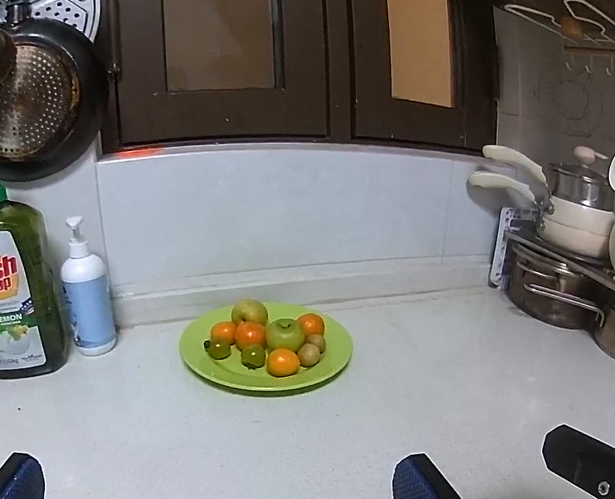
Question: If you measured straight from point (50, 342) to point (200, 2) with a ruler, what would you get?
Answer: about 551 millimeters

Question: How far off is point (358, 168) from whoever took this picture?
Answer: about 663 millimeters

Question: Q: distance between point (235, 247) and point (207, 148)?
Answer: about 153 millimeters

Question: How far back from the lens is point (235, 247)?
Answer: about 626 millimeters

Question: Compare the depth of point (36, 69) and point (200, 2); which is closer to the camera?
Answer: point (36, 69)

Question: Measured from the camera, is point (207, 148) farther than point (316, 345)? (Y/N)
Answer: Y

